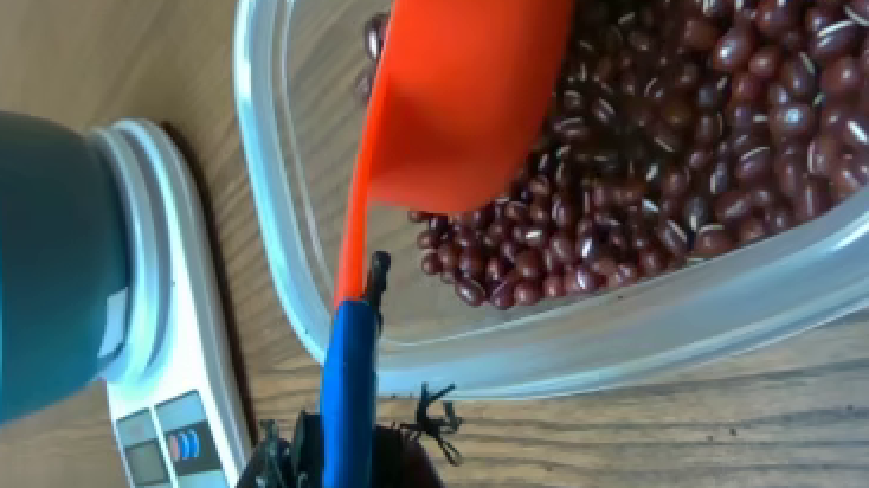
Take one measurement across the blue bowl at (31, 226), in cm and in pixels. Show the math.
Real span ≈ 14.0 cm
Opposite edges: (18, 114), (54, 401)
Span in the image = √((54 - 18)² + (401 - 114)²) = 289 px
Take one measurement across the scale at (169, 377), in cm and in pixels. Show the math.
Real span ≈ 5.9 cm
Opposite edges: (105, 332), (221, 309)
Span in the image = √((221 - 105)² + (332 - 309)²) = 118 px
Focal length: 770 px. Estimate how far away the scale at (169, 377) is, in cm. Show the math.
Distance from the camera = focal length · real span / span in the image = 770 · 5.9 / 118 = 38.5 cm
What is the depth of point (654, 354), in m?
0.112
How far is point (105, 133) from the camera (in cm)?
40.8
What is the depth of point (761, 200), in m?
0.137
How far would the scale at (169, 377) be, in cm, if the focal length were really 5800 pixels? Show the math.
Distance from the camera = focal length · real span / span in the image = 5800 · 5.9 / 118 = 290.0 cm
